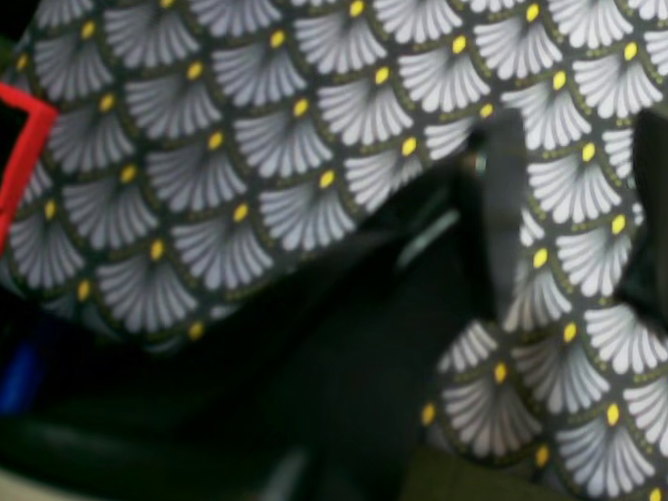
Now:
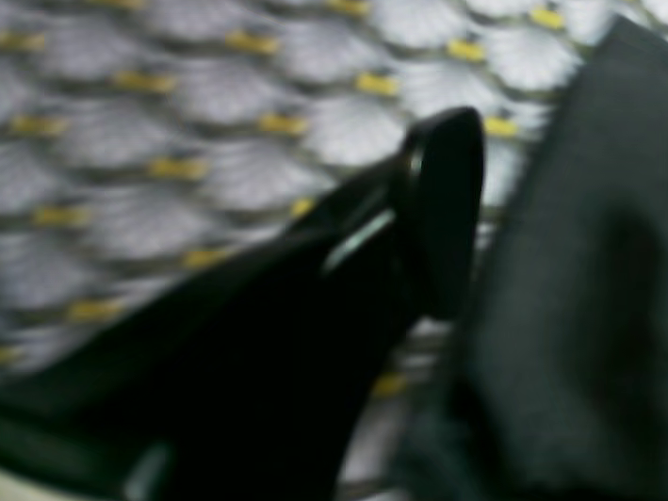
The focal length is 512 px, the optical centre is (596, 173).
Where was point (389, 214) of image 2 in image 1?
on the gripper
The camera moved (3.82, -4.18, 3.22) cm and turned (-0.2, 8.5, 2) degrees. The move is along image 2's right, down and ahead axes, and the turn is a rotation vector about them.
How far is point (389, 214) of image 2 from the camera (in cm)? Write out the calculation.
Match in image 1: it moves with the camera, so can't triangulate
Depth by eye ≈ 8.2 cm
